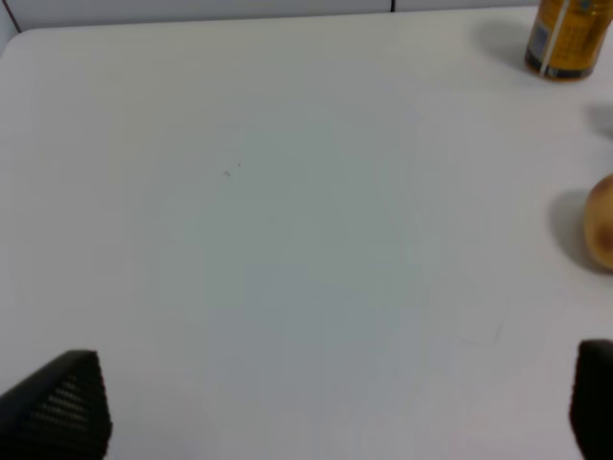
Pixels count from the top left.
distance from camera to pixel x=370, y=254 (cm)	43.2
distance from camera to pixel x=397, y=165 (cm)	49.4
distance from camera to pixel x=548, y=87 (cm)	55.6
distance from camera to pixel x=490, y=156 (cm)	49.8
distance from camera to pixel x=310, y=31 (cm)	63.4
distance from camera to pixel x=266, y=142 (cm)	51.8
